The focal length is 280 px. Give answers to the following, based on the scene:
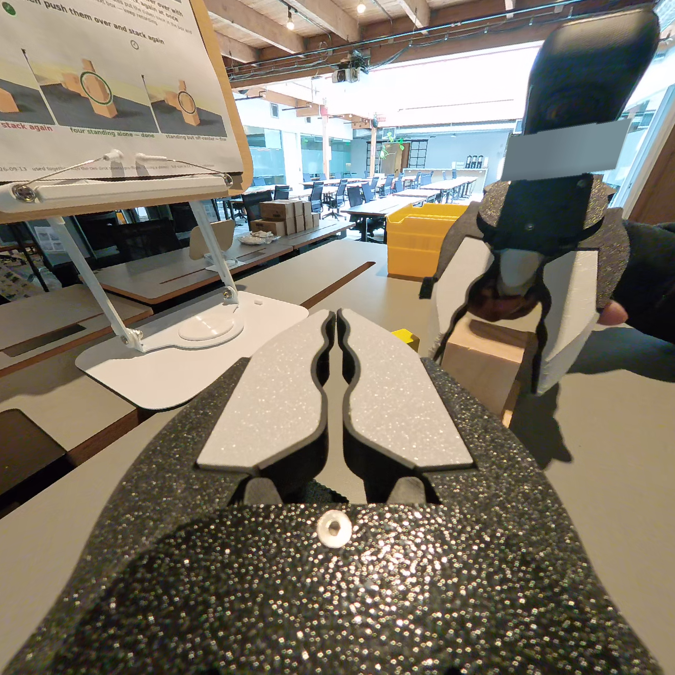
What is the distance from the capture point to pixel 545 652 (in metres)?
0.038

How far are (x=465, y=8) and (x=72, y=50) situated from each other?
22.318 feet

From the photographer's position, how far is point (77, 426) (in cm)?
22.5

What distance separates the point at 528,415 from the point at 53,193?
413 mm

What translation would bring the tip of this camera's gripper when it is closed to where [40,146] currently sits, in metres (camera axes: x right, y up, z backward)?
(-0.232, 0.140, -0.077)

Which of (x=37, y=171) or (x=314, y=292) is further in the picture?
(x=314, y=292)

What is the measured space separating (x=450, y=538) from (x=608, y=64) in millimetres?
192

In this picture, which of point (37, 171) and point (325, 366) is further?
point (37, 171)

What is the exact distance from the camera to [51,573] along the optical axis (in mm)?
144

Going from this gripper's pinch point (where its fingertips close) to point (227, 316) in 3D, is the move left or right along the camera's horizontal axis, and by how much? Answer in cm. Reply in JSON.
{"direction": "left", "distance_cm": 14.1}

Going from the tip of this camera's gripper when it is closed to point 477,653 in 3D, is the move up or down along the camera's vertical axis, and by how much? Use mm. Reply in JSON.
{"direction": "down", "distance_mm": 52}

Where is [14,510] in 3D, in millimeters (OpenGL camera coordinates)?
(-195, -105, -171)

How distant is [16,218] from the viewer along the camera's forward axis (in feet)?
0.707

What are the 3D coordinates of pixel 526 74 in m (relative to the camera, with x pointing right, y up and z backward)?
(3.229, 4.504, -4.848)

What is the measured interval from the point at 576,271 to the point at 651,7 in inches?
218.40

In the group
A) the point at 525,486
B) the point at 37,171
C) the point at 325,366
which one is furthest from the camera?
the point at 37,171

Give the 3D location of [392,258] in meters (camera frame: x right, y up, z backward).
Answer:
(0.100, 0.145, -0.517)

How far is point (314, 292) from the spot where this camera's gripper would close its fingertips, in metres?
0.324

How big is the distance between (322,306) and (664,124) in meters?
1.816

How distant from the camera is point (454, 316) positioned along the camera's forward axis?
18.6cm

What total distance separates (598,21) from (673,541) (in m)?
0.260

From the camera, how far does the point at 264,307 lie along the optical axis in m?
0.405

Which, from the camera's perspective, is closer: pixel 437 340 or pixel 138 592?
pixel 138 592

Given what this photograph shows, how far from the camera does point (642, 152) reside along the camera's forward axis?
4005 mm

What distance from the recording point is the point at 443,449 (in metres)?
0.068

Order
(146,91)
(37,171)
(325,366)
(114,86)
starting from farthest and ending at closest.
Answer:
(146,91) > (114,86) > (37,171) > (325,366)

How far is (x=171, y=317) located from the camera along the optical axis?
1.237 feet
